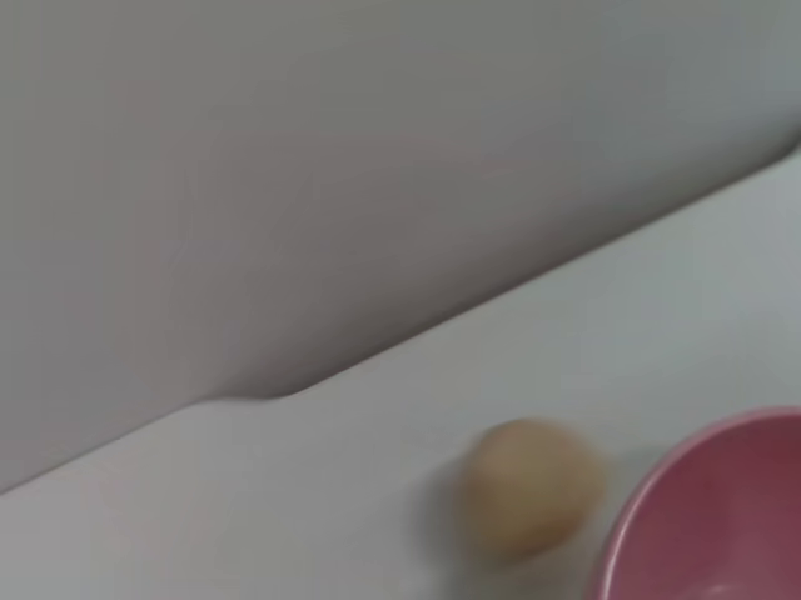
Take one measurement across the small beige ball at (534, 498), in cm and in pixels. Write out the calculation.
True size ≈ 5.7 cm
Edges: (474, 443), (573, 534)
Size in the image = √((573 - 474)² + (534 - 443)²) = 134 px
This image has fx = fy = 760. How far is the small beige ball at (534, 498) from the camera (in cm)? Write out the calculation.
Depth = focal length × true size / size in the image = 760 × 5.7 / 134 = 32.3 cm
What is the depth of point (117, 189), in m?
0.299
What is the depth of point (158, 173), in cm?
30.2
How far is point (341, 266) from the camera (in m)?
0.383
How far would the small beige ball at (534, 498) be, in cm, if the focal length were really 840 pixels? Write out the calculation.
Depth = focal length × true size / size in the image = 840 × 5.7 / 134 = 35.7 cm
